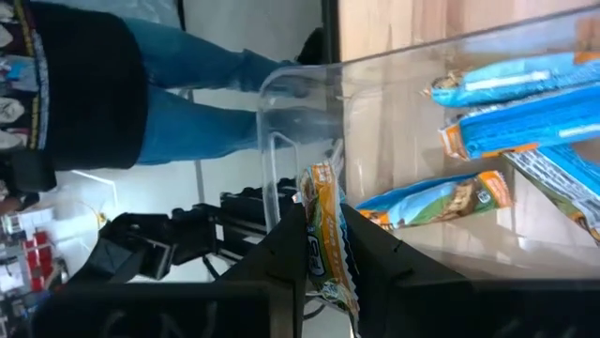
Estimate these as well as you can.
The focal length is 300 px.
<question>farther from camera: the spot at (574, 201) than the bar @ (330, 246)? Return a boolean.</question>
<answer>true</answer>
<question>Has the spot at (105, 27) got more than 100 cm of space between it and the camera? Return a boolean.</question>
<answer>false</answer>
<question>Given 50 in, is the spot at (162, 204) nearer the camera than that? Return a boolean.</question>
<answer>false</answer>
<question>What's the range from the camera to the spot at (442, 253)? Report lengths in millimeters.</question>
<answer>263</answer>
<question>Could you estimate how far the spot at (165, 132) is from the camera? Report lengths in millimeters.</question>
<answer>700</answer>
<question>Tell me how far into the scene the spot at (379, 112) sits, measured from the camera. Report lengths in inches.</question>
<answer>11.0</answer>
